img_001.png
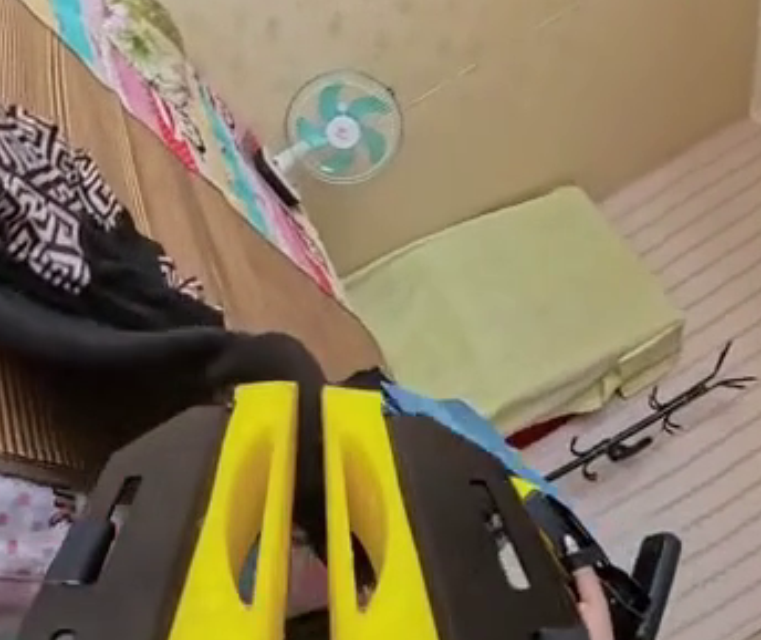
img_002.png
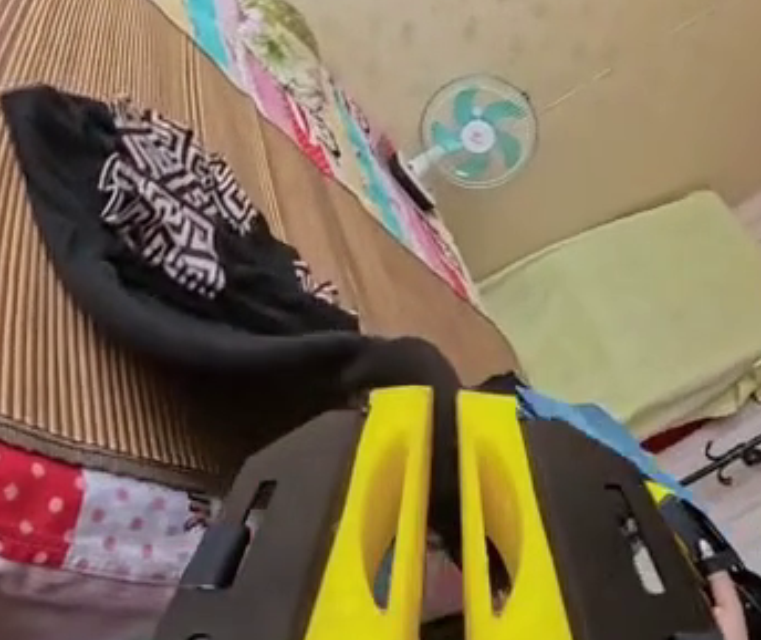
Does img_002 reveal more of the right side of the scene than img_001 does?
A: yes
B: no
B
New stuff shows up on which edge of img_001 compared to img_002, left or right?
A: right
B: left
A
